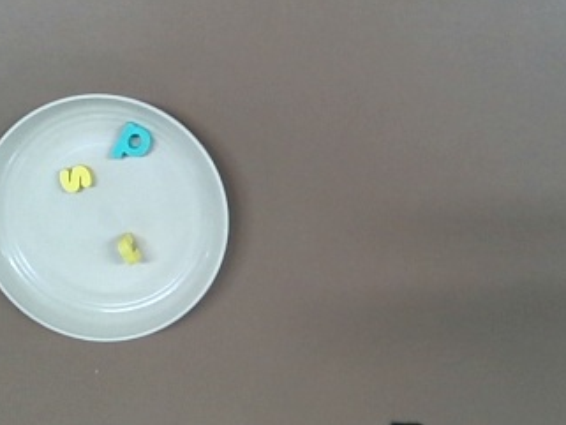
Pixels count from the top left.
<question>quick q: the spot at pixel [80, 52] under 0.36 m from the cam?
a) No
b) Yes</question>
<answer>a</answer>
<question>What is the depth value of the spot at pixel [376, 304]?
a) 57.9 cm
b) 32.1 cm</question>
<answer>a</answer>
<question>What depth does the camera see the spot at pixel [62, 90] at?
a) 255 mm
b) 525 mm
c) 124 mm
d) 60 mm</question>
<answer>b</answer>
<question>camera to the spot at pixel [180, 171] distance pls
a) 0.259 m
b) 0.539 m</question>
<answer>b</answer>
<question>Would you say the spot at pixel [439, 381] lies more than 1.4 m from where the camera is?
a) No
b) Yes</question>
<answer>a</answer>
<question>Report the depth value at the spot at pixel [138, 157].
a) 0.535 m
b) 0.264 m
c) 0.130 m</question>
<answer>a</answer>
